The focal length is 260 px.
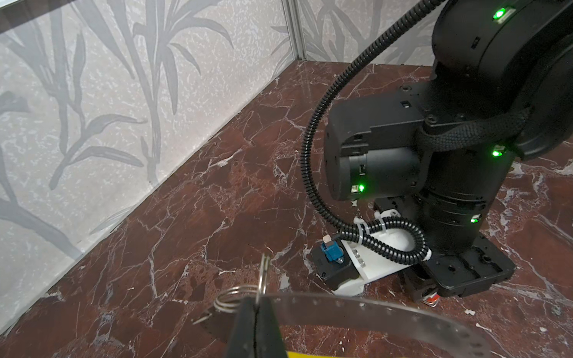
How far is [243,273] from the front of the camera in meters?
0.385

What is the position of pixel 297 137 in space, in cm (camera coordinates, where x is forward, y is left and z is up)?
(56.2, -2.1, 8.5)

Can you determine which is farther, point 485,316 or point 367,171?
point 485,316

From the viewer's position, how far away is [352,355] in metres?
0.298

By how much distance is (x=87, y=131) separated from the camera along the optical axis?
0.454 m

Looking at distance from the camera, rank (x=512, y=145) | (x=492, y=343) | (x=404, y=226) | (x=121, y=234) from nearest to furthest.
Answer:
(x=512, y=145) → (x=404, y=226) → (x=492, y=343) → (x=121, y=234)

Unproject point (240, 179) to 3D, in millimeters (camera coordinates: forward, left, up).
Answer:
(516, 95, -1)

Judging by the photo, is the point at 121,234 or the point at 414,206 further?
the point at 121,234

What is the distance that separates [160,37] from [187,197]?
0.328 meters

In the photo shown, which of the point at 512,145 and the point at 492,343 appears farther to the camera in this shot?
the point at 492,343

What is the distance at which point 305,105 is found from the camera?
0.636m

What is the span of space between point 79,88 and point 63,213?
0.228 meters

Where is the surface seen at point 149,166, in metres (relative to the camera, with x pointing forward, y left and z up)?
(0.573, 0.323, 0.028)

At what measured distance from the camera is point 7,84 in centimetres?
34.8

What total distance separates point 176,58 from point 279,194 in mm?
381

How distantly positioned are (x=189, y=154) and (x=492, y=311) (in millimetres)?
605

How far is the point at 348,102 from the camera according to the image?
7.48 inches

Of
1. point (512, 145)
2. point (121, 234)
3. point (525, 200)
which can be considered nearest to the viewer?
point (512, 145)

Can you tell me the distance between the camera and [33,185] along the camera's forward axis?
41.1cm

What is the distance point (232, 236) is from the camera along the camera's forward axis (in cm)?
43.0

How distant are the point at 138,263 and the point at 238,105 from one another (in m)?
0.451

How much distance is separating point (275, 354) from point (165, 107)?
23.76 inches

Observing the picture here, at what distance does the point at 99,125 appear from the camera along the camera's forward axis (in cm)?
46.8
